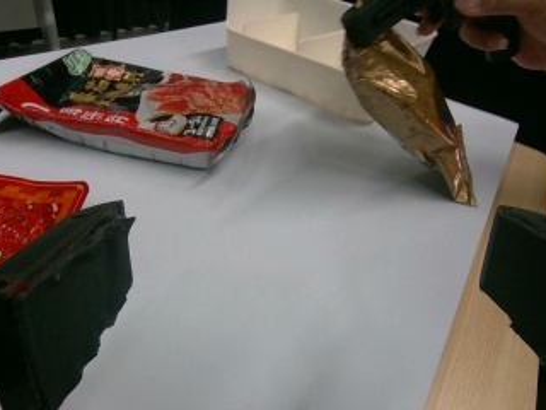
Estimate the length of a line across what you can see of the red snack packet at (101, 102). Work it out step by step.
True size: about 19.4 cm
Edge pixels: (1, 86), (247, 126)
Size in pixels = sqrt((247 - 1)^2 + (126 - 86)^2) = 249 px
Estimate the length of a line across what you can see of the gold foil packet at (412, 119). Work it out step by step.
True size: about 5.0 cm
Edge pixels: (395, 137), (441, 91)
Size in pixels = sqrt((441 - 395)^2 + (137 - 91)^2) = 65 px
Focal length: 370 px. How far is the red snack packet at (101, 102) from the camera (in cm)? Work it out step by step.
Distance from the camera = focal length * true size / size in pixels = 370 * 19.4 / 249 = 28.8 cm
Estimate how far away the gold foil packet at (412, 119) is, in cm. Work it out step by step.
Distance from the camera = focal length * true size / size in pixels = 370 * 5.0 / 65 = 28.5 cm
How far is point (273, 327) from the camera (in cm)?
20.1
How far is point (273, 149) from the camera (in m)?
0.348
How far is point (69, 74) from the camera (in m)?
0.356
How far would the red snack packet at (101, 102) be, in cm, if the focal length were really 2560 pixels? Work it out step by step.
Distance from the camera = focal length * true size / size in pixels = 2560 * 19.4 / 249 = 199.5 cm
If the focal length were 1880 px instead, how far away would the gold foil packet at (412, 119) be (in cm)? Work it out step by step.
Distance from the camera = focal length * true size / size in pixels = 1880 * 5.0 / 65 = 144.6 cm
